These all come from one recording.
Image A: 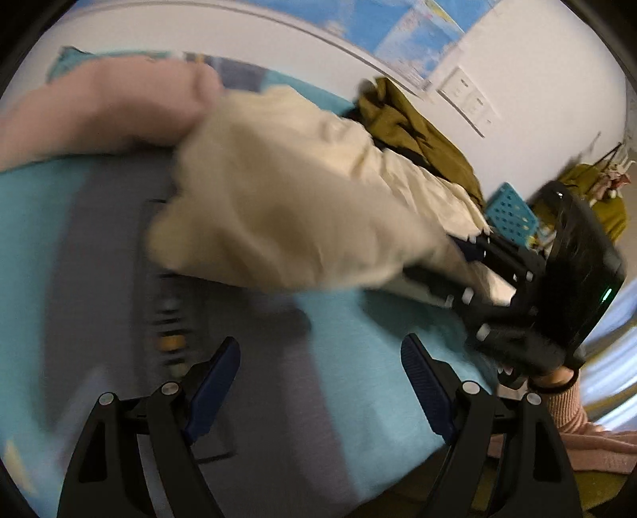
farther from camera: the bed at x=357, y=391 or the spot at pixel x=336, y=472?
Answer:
the bed at x=357, y=391
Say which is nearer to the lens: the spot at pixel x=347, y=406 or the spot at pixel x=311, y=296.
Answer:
the spot at pixel x=347, y=406
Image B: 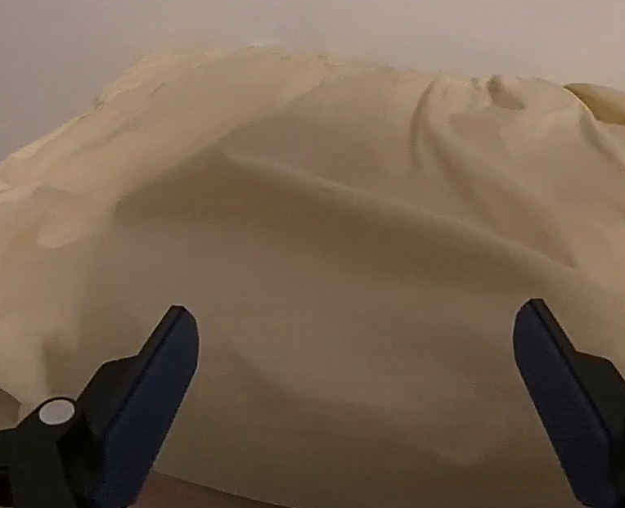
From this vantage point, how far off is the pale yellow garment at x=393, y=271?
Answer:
6.0 inches
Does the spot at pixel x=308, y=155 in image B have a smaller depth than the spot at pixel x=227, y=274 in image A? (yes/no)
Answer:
no
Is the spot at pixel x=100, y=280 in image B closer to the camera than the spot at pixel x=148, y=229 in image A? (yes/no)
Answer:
no
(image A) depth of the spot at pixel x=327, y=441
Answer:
4.6 inches
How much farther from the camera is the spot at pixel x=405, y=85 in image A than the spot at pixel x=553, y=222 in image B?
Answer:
7.7 inches
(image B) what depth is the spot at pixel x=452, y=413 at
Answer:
5.1 inches
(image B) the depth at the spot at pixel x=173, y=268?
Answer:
6.6 inches
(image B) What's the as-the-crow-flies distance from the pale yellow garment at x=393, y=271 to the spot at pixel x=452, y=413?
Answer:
1.9 inches
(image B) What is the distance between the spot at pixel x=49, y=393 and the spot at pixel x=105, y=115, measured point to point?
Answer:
7.1 inches
